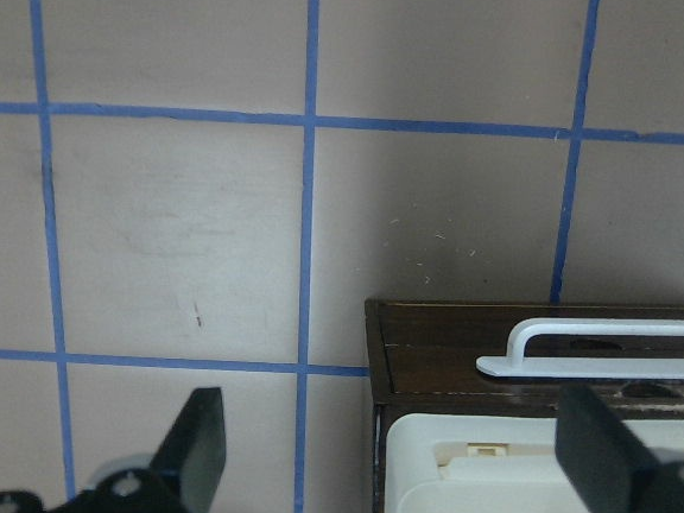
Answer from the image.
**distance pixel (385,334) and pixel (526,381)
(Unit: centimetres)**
about 11.4cm

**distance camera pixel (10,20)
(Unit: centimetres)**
about 48.5cm

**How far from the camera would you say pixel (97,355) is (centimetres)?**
about 53.3cm

